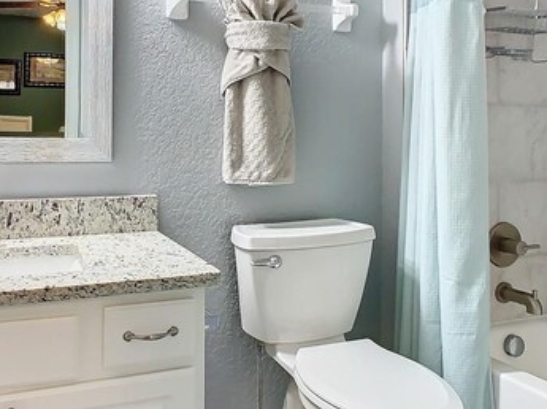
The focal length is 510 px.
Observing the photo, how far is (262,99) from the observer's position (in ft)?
5.20

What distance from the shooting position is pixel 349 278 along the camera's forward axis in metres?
1.72

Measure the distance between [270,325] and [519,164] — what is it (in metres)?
1.25

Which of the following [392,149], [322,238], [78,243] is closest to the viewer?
[78,243]

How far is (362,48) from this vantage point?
193cm

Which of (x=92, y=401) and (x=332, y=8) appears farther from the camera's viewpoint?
(x=332, y=8)

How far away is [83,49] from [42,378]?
950 millimetres

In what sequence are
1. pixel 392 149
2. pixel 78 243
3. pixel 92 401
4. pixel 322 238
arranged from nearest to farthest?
pixel 92 401
pixel 78 243
pixel 322 238
pixel 392 149

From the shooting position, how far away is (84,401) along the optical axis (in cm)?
104

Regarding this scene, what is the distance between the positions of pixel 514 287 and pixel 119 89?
5.62 feet

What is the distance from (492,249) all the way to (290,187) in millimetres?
840

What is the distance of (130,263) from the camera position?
3.87 ft

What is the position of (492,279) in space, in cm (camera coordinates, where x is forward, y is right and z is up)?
(215, 82, -28)

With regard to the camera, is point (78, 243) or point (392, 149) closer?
point (78, 243)

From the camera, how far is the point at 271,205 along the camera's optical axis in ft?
6.01

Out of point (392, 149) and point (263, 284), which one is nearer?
point (263, 284)

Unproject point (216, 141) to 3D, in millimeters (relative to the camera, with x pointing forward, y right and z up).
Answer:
(1694, -196, 213)

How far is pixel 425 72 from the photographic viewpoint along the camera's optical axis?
68.0 inches

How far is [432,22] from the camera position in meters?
1.69

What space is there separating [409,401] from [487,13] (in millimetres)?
1446

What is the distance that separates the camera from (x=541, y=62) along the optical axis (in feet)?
7.17

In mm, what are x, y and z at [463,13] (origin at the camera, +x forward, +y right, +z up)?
(1672, 593, 611)

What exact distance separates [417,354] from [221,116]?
1.03 metres
